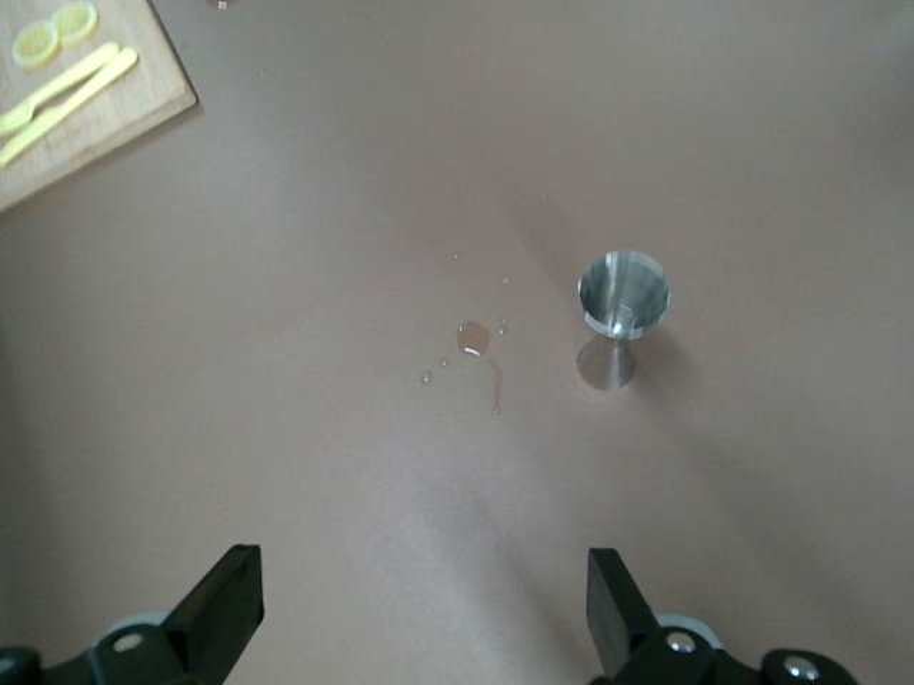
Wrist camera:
- The silver jigger: lateral and vertical shift needed to align the TCP?
- Translate 10.5 cm to the right and 8.1 cm up.
- Measured only along the gripper's pointing direction, how far away from the fingertips is the silver jigger?
- 14.9 cm.
